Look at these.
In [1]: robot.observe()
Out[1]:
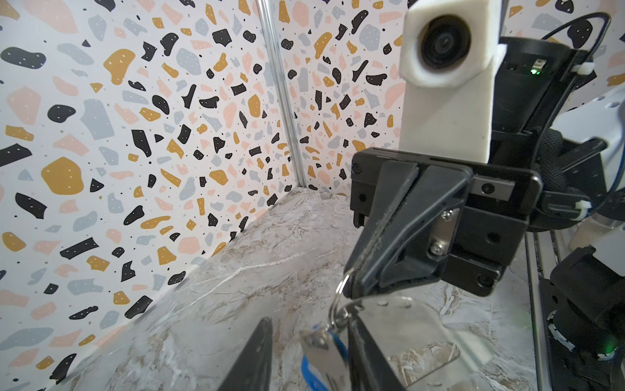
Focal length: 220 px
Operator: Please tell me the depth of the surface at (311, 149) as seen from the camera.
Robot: About 87.4 cm.
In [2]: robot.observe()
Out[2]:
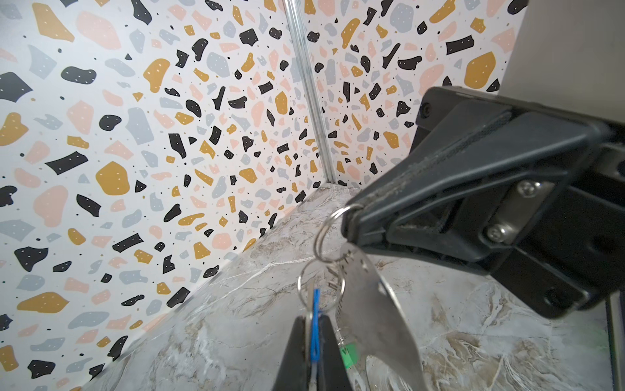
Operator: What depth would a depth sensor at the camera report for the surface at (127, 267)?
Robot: About 51.1 cm.
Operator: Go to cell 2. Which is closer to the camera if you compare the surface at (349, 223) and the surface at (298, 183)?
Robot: The surface at (349, 223).
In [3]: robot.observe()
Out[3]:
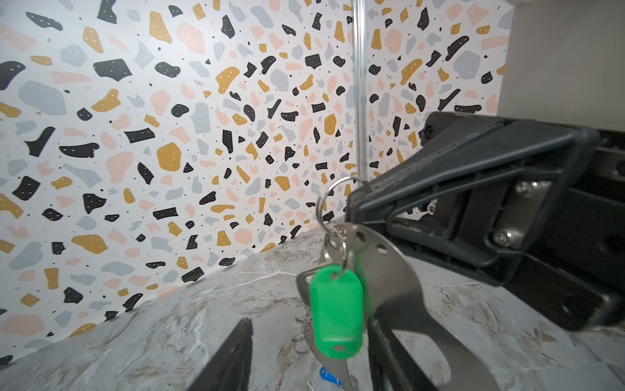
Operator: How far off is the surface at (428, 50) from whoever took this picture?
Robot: About 57.5 cm.
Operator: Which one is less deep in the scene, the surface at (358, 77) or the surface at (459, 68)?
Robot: The surface at (459, 68).
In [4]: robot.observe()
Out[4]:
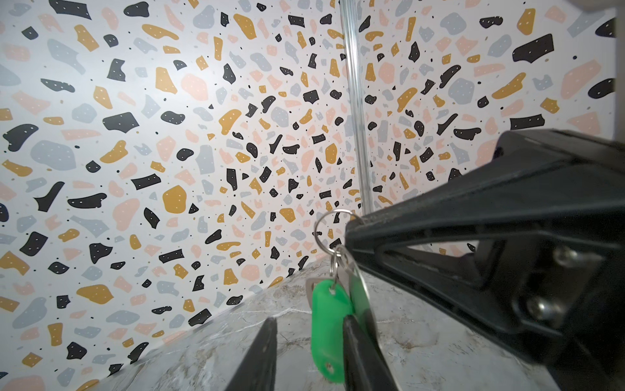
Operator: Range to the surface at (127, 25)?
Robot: About 46.0 cm.
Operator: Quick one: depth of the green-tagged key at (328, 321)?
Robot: About 9.5 cm.
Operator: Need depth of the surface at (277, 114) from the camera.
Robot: About 65.7 cm.
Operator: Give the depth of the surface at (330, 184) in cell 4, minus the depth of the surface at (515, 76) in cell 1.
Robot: 65.0 cm.
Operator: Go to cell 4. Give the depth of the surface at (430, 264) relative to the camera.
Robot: About 9.7 cm.
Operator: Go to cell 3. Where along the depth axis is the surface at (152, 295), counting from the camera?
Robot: About 60.7 cm.
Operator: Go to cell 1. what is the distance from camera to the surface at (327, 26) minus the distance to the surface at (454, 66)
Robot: About 52.5 cm.
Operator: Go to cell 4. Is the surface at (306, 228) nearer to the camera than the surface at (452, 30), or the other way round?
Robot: The surface at (452, 30).
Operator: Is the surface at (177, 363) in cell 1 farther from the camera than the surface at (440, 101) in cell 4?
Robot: No.
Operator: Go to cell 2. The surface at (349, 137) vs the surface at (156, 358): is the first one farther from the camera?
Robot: Yes.
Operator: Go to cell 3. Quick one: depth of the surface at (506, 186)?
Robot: About 8.6 cm.
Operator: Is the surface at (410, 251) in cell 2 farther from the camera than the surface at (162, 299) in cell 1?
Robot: No.
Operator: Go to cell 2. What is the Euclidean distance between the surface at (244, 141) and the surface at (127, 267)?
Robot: About 41.7 cm.
